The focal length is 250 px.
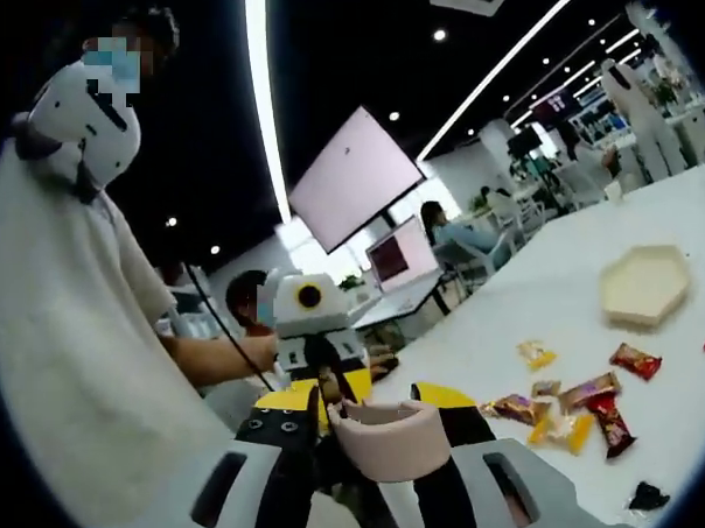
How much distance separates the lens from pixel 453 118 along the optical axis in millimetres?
3705

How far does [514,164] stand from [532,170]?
0.69 m

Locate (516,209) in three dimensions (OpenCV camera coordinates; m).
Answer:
(2.118, -0.732, 2.649)

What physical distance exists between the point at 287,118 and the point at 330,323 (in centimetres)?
304.5

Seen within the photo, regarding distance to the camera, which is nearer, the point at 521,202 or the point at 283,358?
the point at 283,358

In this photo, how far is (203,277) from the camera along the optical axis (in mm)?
3102

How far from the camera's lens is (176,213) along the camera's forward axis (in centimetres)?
277.6

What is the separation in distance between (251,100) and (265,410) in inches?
108.88

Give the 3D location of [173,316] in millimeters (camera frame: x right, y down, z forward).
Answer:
(-1513, 426, 1646)

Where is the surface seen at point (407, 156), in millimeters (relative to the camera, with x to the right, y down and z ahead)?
(176, -349, 734)

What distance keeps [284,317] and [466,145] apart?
653.5 cm

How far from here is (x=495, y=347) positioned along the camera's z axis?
0.42 m

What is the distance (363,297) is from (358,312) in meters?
0.34

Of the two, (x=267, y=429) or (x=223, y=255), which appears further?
(x=223, y=255)

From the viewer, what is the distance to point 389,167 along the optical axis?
785 millimetres

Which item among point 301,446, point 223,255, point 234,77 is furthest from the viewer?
point 223,255

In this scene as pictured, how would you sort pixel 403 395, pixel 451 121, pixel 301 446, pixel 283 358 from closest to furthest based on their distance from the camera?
pixel 301 446, pixel 283 358, pixel 403 395, pixel 451 121

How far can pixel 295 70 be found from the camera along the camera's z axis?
190.6 centimetres

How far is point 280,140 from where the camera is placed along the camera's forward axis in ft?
9.36

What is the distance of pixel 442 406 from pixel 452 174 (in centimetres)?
591.4

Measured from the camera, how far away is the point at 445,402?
0.08m

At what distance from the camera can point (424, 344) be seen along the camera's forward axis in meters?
0.66

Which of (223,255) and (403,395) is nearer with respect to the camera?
(403,395)
